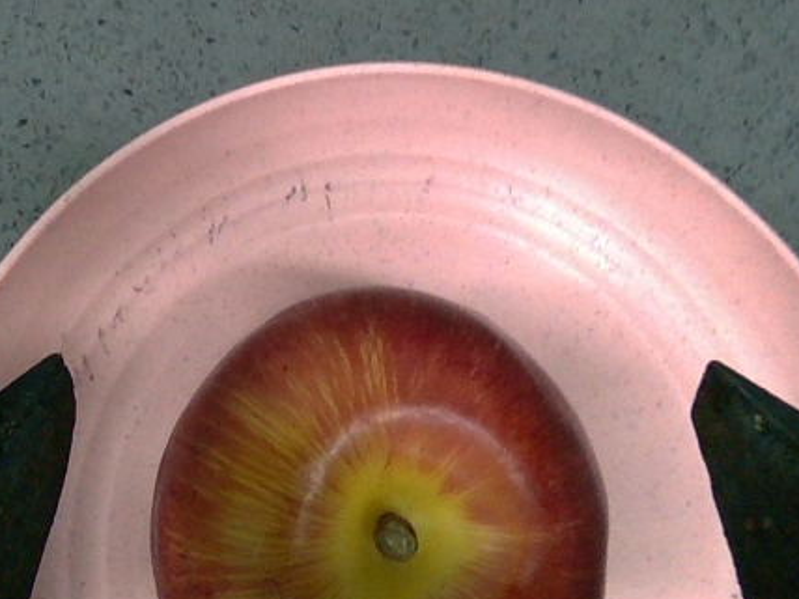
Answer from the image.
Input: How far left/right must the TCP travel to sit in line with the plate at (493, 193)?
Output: right 3.9 cm
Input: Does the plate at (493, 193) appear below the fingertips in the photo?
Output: no
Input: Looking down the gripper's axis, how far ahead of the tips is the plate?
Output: 10.0 cm
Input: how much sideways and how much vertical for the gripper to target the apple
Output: left 0.0 cm and down 1.8 cm
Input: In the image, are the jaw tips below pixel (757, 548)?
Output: no
